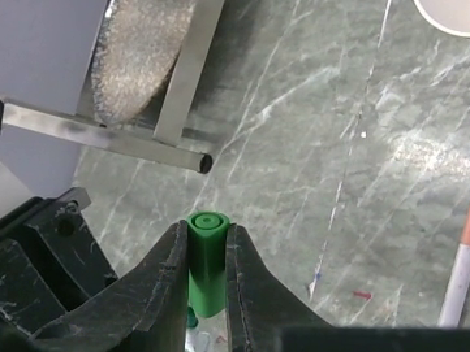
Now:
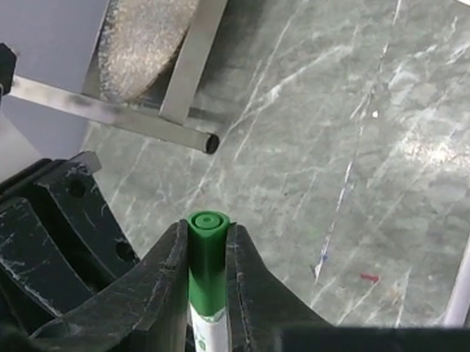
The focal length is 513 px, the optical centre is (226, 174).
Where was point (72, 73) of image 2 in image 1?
[65, 94]
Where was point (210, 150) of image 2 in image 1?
[204, 169]
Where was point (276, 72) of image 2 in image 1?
[266, 92]
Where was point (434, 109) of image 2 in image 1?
[419, 130]
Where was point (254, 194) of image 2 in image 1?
[248, 213]
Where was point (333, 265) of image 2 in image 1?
[327, 283]
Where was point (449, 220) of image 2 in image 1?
[437, 238]
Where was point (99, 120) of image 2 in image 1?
[93, 144]
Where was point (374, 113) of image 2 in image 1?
[362, 134]
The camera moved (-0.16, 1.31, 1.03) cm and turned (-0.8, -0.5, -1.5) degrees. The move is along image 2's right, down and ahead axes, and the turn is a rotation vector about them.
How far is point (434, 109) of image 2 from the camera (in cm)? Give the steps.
Same point in image 1: (419, 130)
Lens distortion: small
Without the rotation = (419, 130) rotated by (0.8, 0.5, 1.5) degrees = (426, 128)
Shift in y = 128 - 109 = 19 px
Pixels from centre = 128 - 174 = -46 px
Depth = (focal length * move down - pixels from centre * move ahead) / shift = (513 * 1.31 - (-46) * 1.03) / 19 = (672.03 - (-47.38)) / 19 = 719.41 / 19 = 37.9 cm
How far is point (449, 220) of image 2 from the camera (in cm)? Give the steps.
Same point in image 1: (437, 238)
Lens distortion: small
Without the rotation = (437, 238) rotated by (0.8, 0.5, 1.5) degrees = (440, 237)
Shift in y = 237 - 220 = 17 px
Pixels from centre = 237 - 174 = 63 px
Depth = (focal length * move down - pixels from centre * move ahead) / shift = (513 * 1.31 - 63 * 1.03) / 17 = (672.03 - 64.89) / 17 = 607.14 / 17 = 35.7 cm
